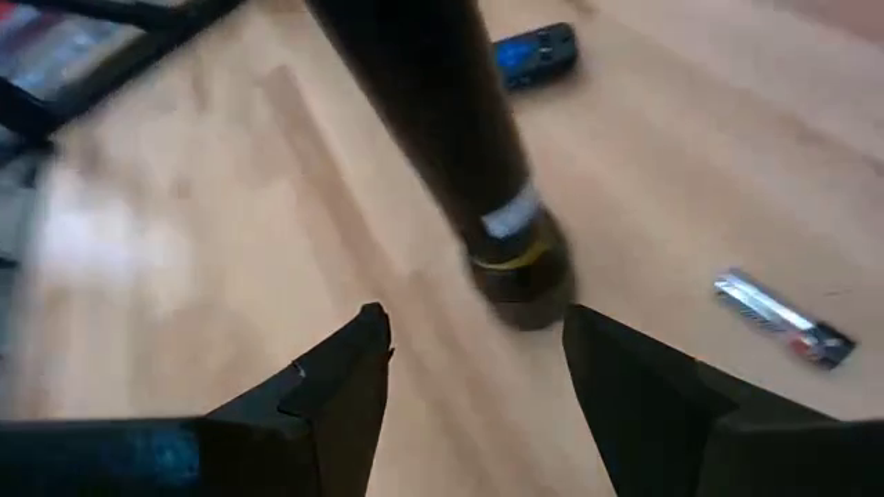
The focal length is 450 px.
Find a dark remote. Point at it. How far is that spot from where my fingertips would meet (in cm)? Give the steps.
Where the fingertips would meet: pixel (482, 324), depth ≈ 10.9 cm
Dark remote: pixel (535, 54), depth ≈ 29.0 cm
Ahead = object depth - fingertip depth = 29.0 - 10.9 = 18.1 cm
Right of the fingertips ≈ 5.2 cm
Down from the fingertips ≈ -14.5 cm
Total distance = √(ahead² + right² + down²) = √(18.1² + 5.2² + (-14.5)²) = 23.8 cm
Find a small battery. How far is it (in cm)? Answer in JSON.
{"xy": [818, 343], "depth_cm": 16.9}
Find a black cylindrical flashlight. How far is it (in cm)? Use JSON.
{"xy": [412, 46], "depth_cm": 10.9}
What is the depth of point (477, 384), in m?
0.213
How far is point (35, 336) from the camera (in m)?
0.372
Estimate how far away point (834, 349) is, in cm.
16.6
